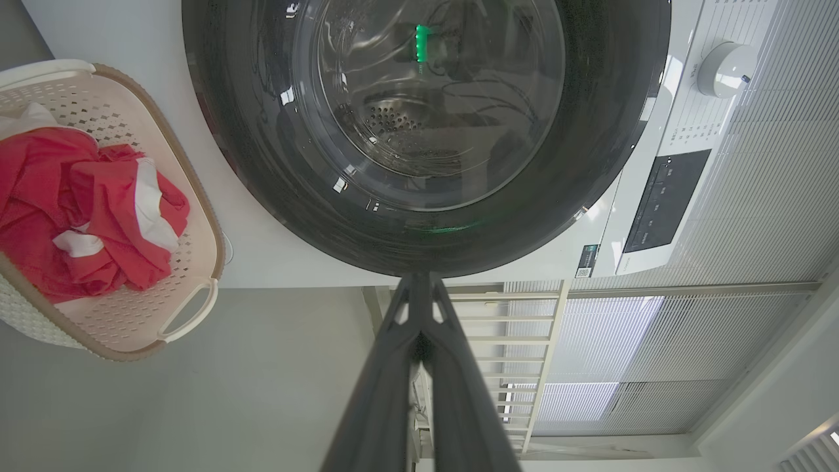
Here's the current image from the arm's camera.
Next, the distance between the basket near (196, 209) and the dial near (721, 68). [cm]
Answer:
67.8
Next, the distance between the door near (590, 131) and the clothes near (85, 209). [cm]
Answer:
55.9
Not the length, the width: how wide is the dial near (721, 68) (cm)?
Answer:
5.5
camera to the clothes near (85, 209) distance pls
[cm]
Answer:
32.6
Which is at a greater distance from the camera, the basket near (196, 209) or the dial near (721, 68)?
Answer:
basket
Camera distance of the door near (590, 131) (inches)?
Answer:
13.9
